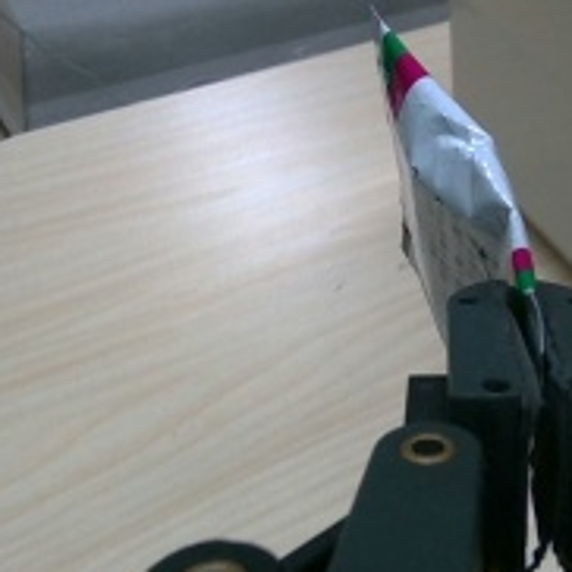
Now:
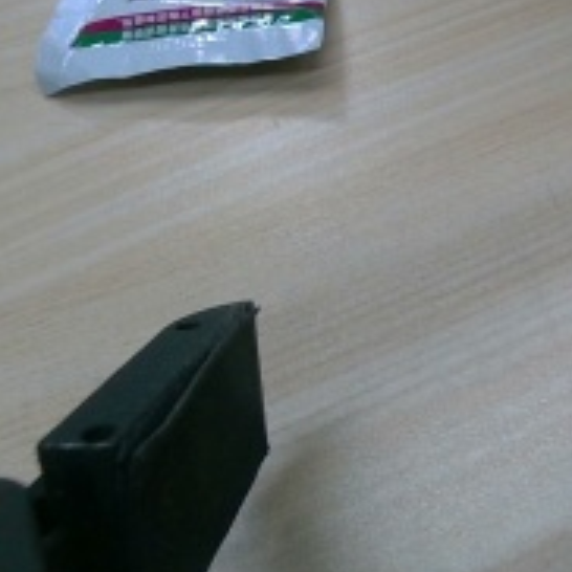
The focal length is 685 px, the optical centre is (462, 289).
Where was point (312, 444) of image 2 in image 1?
out of view
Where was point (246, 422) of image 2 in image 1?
on the gripper
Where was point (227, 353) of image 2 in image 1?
on the gripper
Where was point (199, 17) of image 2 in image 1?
out of view
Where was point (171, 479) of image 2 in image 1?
on the gripper
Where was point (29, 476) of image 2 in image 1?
on the gripper
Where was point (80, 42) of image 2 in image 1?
out of view
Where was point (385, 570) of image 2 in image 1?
out of view
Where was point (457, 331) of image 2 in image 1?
out of view
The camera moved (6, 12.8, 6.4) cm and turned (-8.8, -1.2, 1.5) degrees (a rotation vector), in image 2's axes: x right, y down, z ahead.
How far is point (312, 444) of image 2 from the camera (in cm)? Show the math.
Same point in image 1: out of view, so can't triangulate
Depth by eye ≈ 11.1 cm
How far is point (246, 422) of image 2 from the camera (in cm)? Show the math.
Same point in image 1: it moves with the camera, so can't triangulate
Depth by eye ≈ 8.7 cm
